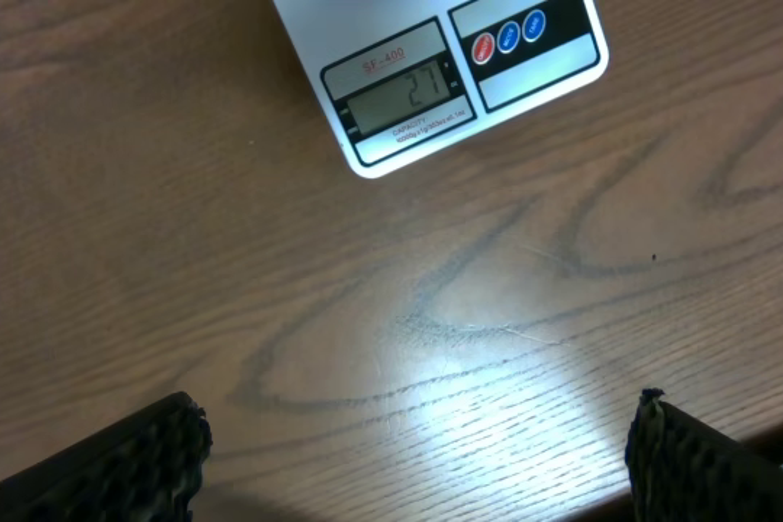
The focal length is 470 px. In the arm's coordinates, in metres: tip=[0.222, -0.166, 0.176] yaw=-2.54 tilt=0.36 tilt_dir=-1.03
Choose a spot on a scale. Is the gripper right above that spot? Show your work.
Scale: at (427, 67)
Where the gripper would land: (412, 289)
Offset right in the image: about 0.006 m
Offset up in the image: about 0.121 m
Image right, in the arm's axes = (cos(yaw), sin(yaw)) = (cos(-2.54), sin(-2.54)) = (-0.824, -0.566)
Image up, in the arm's axes = (-sin(yaw), cos(yaw)) = (0.566, -0.824)
Move = offset right * image right + offset up * image up = 0.006 * (-0.824, -0.566) + 0.121 * (0.566, -0.824) = (0.064, -0.103) m
Target = tip + move = (0.222, -0.166) + (0.064, -0.103) = (0.286, -0.269) m
Distance to move = sqrt(0.064^2 + (-0.103)^2) = 0.121 m
Lined up (within 0.02 m)? 0.121 >= 0.02, so no
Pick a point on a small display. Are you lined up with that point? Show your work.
Small display: at (413, 92)
Where the gripper would land: (412, 289)
Offset right in the image: about -0.001 m
Offset up in the image: about 0.108 m
Image right, in the arm's axes = (cos(yaw), sin(yaw)) = (cos(-2.54), sin(-2.54)) = (-0.824, -0.566)
Image up, in the arm's axes = (-sin(yaw), cos(yaw)) = (0.566, -0.824)
Move = offset right * image right + offset up * image up = -0.001 * (-0.824, -0.566) + 0.108 * (0.566, -0.824) = (0.062, -0.088) m
Target = tip + move = (0.222, -0.166) + (0.062, -0.088) = (0.284, -0.254) m
Distance to move = sqrt(0.062^2 + (-0.088)^2) = 0.108 m
Lined up (within 0.02 m)? 0.108 >= 0.02, so no
